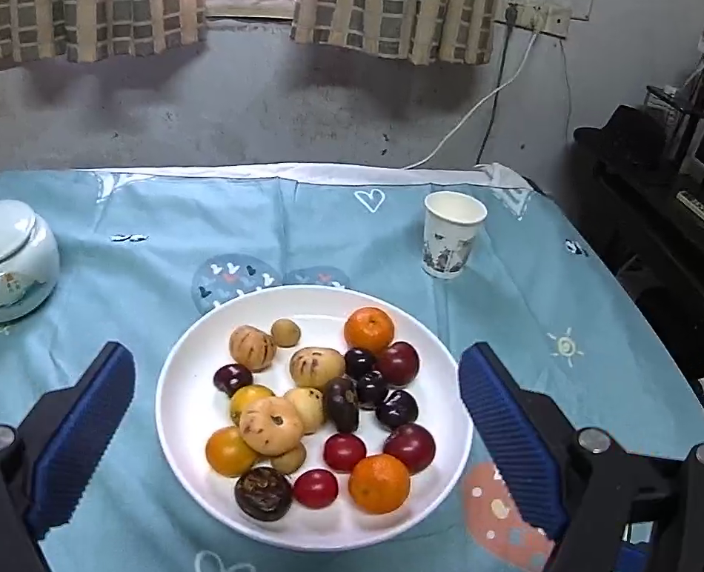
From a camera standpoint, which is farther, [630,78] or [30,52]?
[630,78]

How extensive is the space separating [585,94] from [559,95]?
0.102m

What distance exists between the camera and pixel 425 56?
0.830 meters

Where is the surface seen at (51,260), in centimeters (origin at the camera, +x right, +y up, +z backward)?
(-30.5, 1.7, -39.3)

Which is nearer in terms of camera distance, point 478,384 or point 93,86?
point 478,384

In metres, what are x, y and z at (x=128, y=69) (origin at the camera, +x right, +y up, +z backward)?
(-0.505, 0.487, -0.861)

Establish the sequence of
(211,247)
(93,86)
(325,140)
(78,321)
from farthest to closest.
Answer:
(325,140) → (93,86) → (211,247) → (78,321)

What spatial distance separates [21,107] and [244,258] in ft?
2.789

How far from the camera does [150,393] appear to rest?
1.174 ft

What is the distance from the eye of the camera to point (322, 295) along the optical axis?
44.4 centimetres

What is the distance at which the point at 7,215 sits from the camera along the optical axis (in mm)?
359

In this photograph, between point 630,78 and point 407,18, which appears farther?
point 630,78

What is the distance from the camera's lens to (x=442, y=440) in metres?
0.360

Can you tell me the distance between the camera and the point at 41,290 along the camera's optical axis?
37.9 cm

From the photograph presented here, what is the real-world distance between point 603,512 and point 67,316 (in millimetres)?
463

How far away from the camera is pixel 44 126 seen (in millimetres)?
882

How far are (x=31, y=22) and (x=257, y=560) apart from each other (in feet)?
3.190

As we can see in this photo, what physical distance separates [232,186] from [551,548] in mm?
560

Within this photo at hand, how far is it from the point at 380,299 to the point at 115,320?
27.4cm

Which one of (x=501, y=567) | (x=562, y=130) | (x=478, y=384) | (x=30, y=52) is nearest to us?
(x=478, y=384)

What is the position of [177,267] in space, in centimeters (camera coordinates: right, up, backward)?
(-18.6, 1.7, -46.4)

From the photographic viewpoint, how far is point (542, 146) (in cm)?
125.3

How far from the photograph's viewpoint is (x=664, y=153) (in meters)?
1.117
